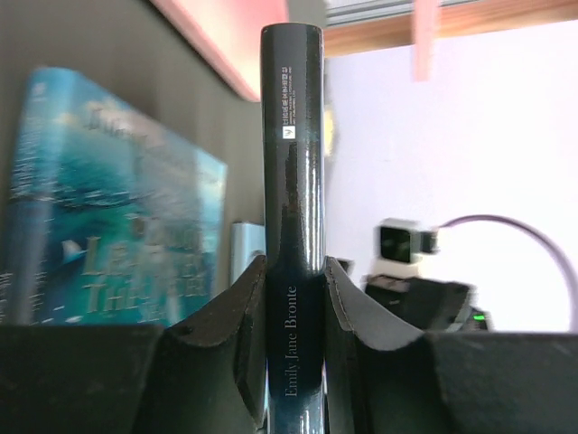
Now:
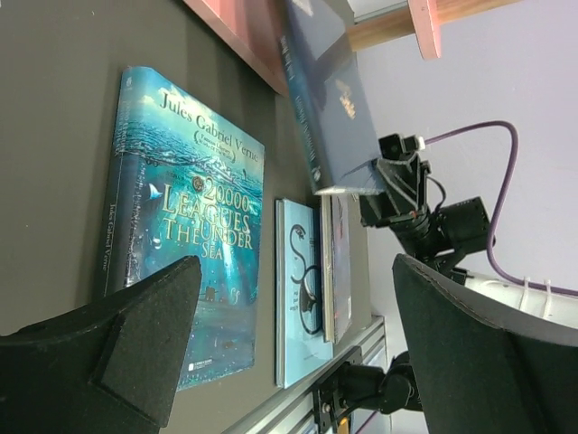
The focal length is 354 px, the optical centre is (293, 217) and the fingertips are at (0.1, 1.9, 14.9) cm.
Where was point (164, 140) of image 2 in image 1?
[90, 176]
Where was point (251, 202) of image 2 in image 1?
[206, 238]
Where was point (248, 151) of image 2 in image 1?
[206, 175]
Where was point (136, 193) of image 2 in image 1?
[42, 259]
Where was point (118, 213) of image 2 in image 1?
[14, 289]
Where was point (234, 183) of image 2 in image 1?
[186, 219]
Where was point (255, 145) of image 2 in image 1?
[214, 165]
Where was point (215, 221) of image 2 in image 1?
[159, 272]
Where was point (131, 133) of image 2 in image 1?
[39, 168]
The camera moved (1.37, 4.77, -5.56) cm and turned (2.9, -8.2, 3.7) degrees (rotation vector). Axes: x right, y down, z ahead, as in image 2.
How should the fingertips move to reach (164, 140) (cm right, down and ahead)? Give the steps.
Same point in image 1: (90, 176)
Lens distortion: small
With the camera's turn undone = (90, 176) rotated by (-2.9, 8.2, -3.7) degrees = (152, 207)
Disparity in y = 207 - 140 = 67 px
Pixels from centre = 207 - 217 = -10 px
Depth = (focal length × move down - pixels from centre × move ahead) / disparity = (354 × 4.77 - (-10) × (-5.56)) / 67 = (1688.58 - 55.6) / 67 = 1632.98 / 67 = 24.4 cm
Right of the camera = (x - centre x) × depth / focal length = (164 - 293) × 24.4 / 354 = -8.9 cm
Down from the camera = (y - centre y) × depth / focal length = (140 - 217) × 24.4 / 354 = -5.3 cm
From the fingertips = (right, down, depth) - fingertips = (-8.9, -5.3, 24.4) - (0.1, 1.9, 14.9) = (-9.0, -7.2, 9.5) cm
Is that point where the fingertips would close? no
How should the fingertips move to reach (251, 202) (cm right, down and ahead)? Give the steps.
Same point in image 1: (206, 238)
Lens distortion: small
With the camera's turn undone = (206, 238) rotated by (-2.9, 8.2, -3.7) degrees = (260, 259)
Disparity in y = 259 - 202 = 57 px
Pixels from centre = 259 - 217 = 42 px
Depth = (focal length × move down - pixels from centre × move ahead) / disparity = (354 × 4.77 - 42 × (-5.56)) / 57 = (1688.58 - (-233.52)) / 57 = 1922.1 / 57 = 33.7 cm
Right of the camera = (x - centre x) × depth / focal length = (251 - 293) × 33.7 / 354 = -4.0 cm
Down from the camera = (y - centre y) × depth / focal length = (202 - 217) × 33.7 / 354 = -1.4 cm
From the fingertips = (right, down, depth) - fingertips = (-4.0, -1.4, 33.7) - (0.1, 1.9, 14.9) = (-4.1, -3.3, 18.8) cm
Is that point where the fingertips would close? no
